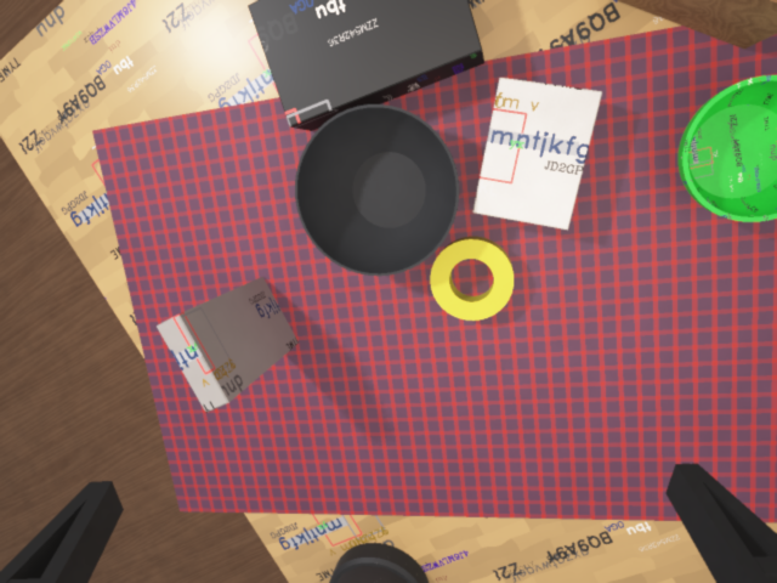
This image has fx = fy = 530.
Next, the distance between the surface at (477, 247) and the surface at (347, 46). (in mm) 157 millimeters.
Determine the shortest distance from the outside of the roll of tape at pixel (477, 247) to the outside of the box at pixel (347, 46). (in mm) 110 millimeters.
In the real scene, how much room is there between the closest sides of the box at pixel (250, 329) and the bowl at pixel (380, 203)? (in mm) 71 millimeters.
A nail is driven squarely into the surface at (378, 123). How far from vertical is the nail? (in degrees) 58°.
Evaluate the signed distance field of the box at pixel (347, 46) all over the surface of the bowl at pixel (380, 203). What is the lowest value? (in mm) 4 millimeters.
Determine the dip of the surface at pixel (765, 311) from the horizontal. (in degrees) 0°.
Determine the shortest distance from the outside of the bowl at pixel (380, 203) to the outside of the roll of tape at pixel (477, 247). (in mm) 11 millimeters.
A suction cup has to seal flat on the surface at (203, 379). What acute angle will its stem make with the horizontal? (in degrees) 90°.
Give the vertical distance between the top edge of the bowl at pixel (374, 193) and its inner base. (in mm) 46 millimeters.
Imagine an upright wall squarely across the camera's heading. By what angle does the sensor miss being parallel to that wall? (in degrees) 72°.
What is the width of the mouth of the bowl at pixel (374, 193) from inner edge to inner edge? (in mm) 108 millimeters.
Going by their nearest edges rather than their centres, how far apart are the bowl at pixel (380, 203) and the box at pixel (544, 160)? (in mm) 11 millimeters.
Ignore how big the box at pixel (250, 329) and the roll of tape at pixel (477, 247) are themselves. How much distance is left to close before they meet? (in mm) 124 millimeters.
